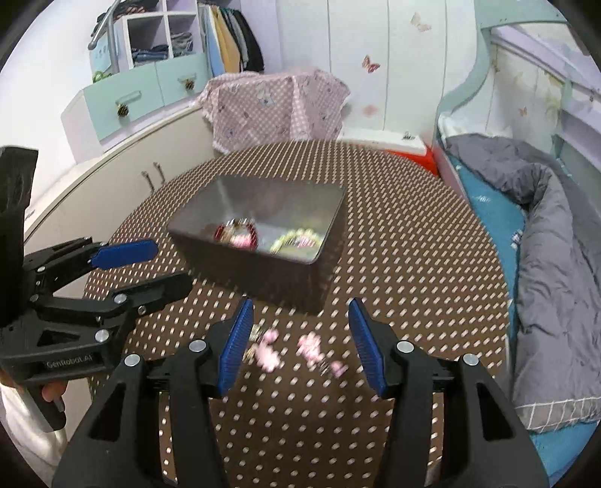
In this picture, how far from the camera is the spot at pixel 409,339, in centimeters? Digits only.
15.6

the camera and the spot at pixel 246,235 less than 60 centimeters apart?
Yes

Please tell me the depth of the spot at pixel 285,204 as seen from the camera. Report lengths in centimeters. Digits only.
23.1

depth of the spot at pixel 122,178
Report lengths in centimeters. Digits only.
60.9

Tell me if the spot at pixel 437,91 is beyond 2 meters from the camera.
No

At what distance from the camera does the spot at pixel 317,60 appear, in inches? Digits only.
46.7

